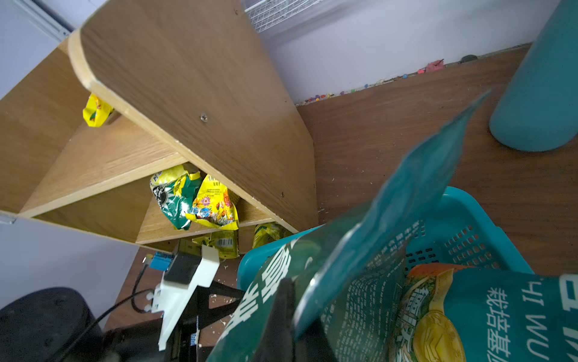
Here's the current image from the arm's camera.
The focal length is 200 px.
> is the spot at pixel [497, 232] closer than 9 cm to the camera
No
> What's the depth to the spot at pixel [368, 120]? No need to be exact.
50 cm.
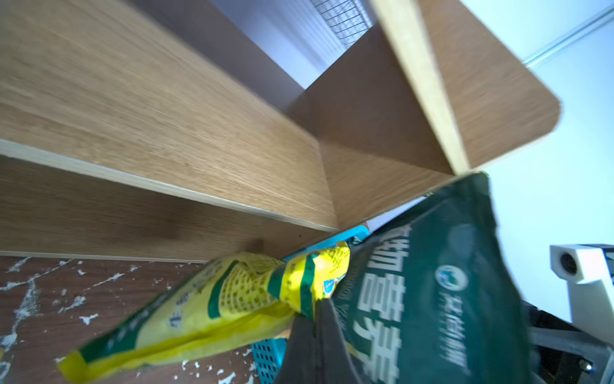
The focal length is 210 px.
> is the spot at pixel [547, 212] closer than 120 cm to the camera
Yes
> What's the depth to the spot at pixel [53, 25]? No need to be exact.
13 cm.
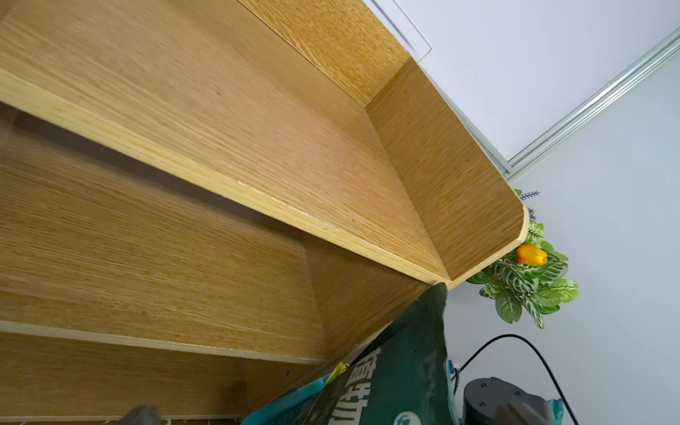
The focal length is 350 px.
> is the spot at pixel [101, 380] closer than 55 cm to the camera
Yes
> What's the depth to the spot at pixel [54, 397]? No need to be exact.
29 cm.
